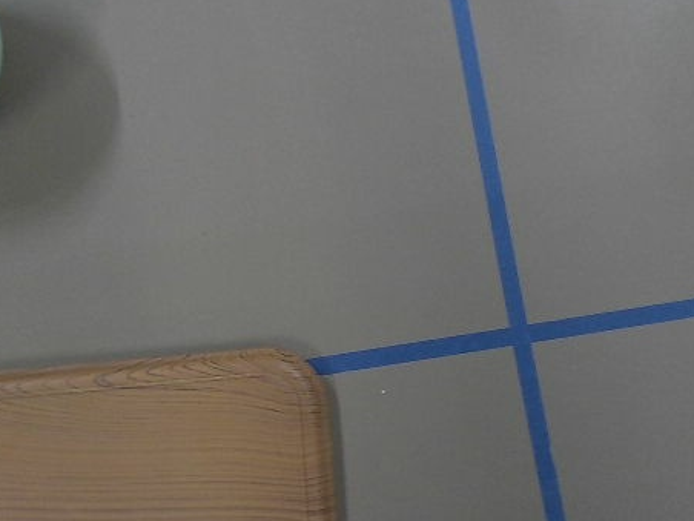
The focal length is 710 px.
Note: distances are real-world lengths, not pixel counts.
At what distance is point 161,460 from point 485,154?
0.787ft

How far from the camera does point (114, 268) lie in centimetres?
40.4

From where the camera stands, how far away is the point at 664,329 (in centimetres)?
38.3

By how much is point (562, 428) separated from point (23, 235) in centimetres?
31.6

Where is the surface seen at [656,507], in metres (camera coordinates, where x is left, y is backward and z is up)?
(-0.163, -0.369, -0.130)

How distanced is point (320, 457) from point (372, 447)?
2.9 centimetres

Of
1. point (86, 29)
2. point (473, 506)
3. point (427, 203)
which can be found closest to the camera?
point (473, 506)

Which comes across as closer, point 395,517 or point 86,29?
point 395,517

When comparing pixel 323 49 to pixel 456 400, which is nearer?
pixel 456 400

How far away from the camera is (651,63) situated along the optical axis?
405mm

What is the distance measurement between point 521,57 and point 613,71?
0.054 metres

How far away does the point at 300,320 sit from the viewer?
39.4 centimetres

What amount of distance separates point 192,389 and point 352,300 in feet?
0.316

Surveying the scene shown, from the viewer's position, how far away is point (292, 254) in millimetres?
400

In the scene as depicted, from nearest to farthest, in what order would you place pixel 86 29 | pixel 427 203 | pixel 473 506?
pixel 473 506
pixel 427 203
pixel 86 29

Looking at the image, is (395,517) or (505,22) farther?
(505,22)

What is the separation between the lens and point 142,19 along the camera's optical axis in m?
0.427

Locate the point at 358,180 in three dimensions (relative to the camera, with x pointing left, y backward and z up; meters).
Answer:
(-0.007, -0.405, 0.045)

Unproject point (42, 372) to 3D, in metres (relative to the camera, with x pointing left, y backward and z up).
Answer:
(0.162, -0.389, -0.060)

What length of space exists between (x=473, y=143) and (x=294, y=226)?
0.369 feet

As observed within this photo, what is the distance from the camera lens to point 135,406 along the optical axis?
1.239ft

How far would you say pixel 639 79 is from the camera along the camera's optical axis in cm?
40.4

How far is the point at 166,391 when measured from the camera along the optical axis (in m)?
0.378
